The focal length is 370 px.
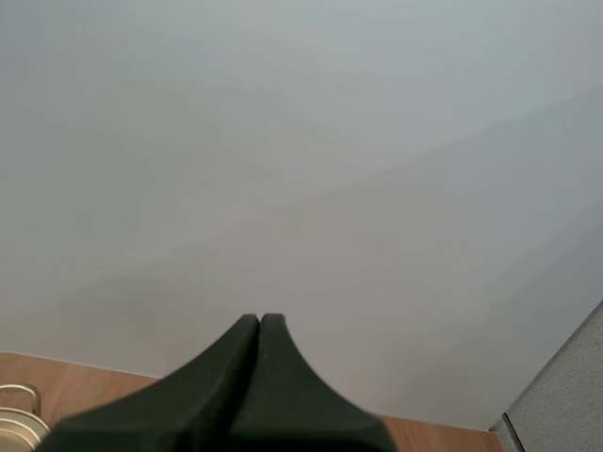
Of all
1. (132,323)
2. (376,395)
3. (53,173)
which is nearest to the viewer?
(53,173)

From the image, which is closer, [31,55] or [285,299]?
[31,55]

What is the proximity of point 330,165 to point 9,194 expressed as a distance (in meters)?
0.345

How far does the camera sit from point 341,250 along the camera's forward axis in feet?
1.371

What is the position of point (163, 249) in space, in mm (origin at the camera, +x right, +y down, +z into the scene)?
(-163, 22, 423)

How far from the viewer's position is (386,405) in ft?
1.868

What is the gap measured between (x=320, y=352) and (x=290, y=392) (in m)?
0.468

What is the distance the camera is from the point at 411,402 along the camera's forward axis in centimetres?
56.5

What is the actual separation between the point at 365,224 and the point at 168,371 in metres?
0.374

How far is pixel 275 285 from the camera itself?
44.8 centimetres

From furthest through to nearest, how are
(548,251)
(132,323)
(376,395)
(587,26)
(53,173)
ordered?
(376,395), (132,323), (548,251), (53,173), (587,26)

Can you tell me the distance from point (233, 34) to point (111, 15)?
10.0 centimetres

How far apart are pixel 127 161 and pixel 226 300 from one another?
0.203 m

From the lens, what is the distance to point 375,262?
42.5cm

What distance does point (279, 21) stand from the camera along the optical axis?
0.974ft

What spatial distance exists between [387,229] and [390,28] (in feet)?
0.642

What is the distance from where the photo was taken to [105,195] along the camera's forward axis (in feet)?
1.272

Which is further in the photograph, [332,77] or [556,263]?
[556,263]

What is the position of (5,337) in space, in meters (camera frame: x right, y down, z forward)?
(-0.423, 0.153, 0.512)

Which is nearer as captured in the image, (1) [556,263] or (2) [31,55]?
(2) [31,55]

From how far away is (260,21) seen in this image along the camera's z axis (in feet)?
0.974

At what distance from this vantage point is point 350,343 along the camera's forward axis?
49.7cm

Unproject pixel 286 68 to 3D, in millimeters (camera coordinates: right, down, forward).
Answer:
(-15, -141, 316)
